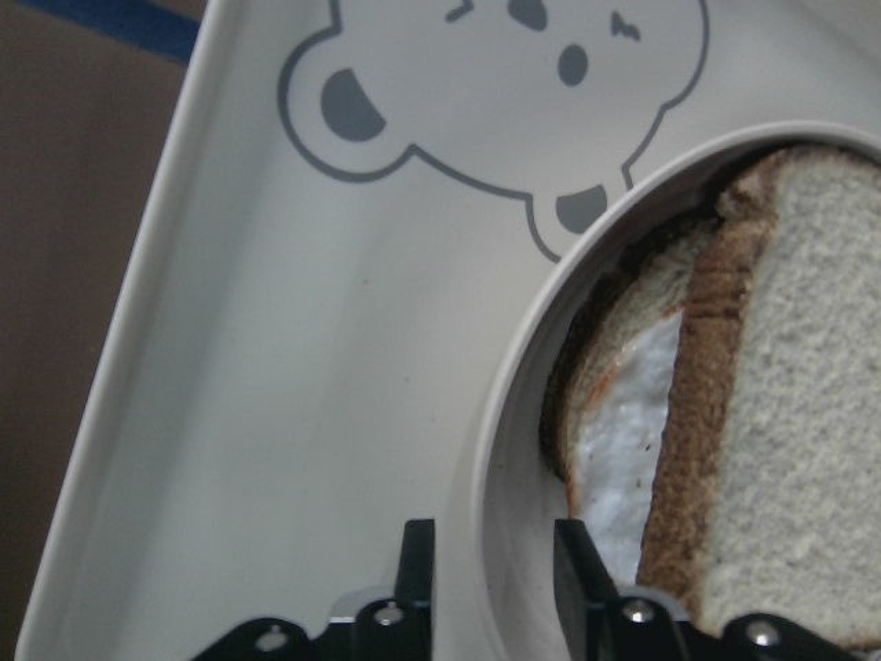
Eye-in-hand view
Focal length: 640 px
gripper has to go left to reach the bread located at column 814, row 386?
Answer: no
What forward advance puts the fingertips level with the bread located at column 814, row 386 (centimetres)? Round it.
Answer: 4 centimetres
